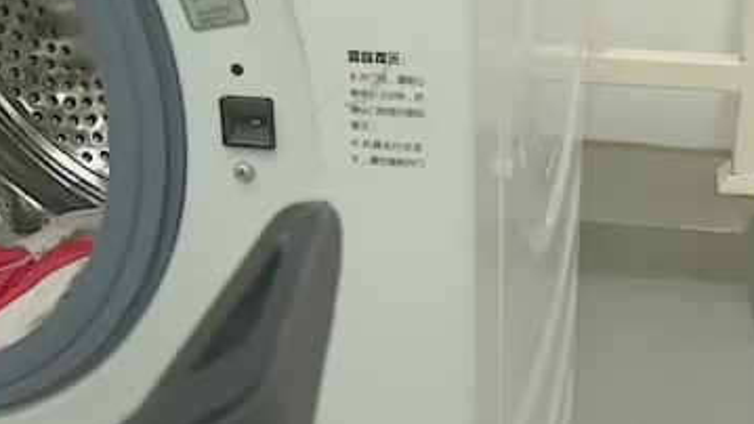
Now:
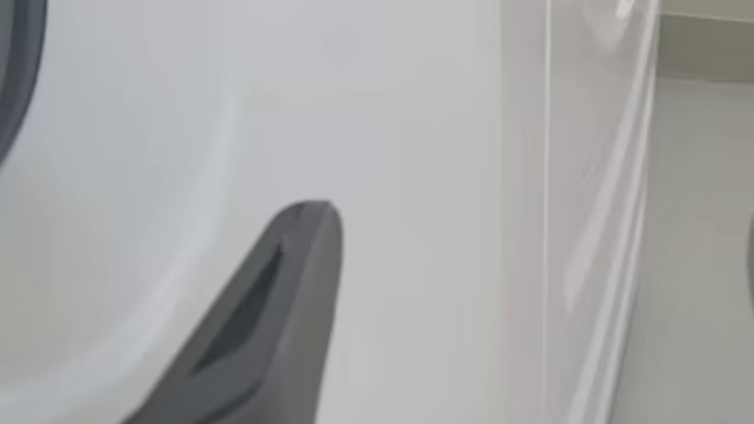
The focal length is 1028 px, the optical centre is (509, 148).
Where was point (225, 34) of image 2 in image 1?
hidden
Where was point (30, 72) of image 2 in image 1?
[157, 274]
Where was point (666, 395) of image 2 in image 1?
out of view
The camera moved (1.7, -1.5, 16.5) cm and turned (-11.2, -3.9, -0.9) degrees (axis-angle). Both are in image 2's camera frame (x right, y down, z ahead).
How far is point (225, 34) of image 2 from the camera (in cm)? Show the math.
Same point in image 1: hidden, so can't triangulate
Estimated depth ≈ 26.9 cm
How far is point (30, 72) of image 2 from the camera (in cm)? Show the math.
Same point in image 1: (157, 274)
Lens distortion: small
With the camera's turn undone = (157, 274) rotated by (11.2, 3.9, 0.9) degrees = (235, 67)
Shift in x = 235 − 30 = 205 px
Pixels from centre = 235 − 509 = -274 px
Depth = (focal length × move right − pixels from centre × move ahead) ÷ shift = (1028 × 1.7 − (-274) × 16.5) ÷ 205 = (1747.6 − (-4521)) ÷ 205 = 6268.6 ÷ 205 = 30.6 cm
